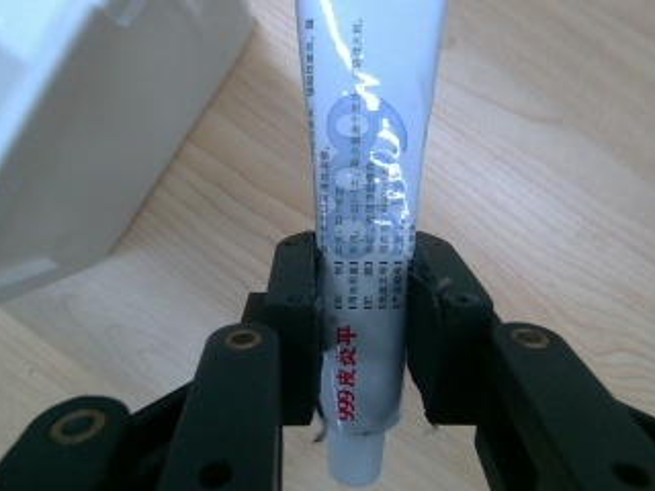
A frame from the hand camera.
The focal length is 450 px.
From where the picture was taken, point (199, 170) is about 22.7cm away.
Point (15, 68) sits 22.1cm from the camera.
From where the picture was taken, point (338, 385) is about 9.8cm away.
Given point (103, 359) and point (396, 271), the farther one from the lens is point (103, 359).
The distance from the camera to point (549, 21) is 21.2cm.
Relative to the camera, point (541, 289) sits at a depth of 23.1cm.
